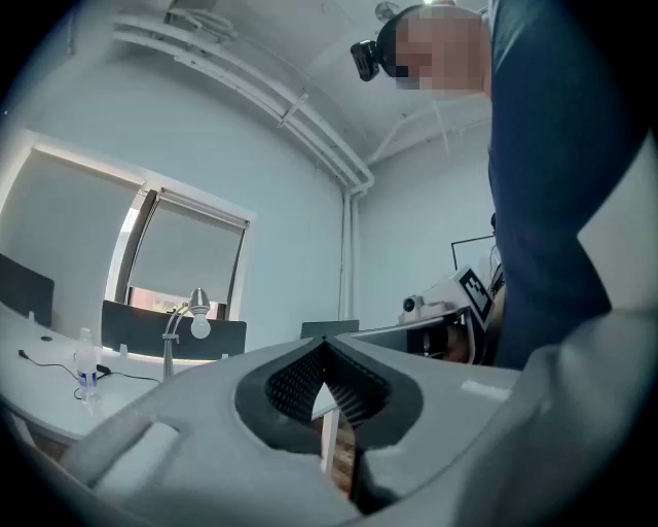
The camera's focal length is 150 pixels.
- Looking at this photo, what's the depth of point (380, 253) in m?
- 1.86 metres
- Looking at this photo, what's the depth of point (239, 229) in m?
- 1.21 metres
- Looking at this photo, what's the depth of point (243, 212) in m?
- 1.11 metres
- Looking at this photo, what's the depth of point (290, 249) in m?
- 1.34 metres
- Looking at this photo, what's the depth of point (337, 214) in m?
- 1.97 metres
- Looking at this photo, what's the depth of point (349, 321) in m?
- 1.54 metres
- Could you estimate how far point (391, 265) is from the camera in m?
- 1.75 metres
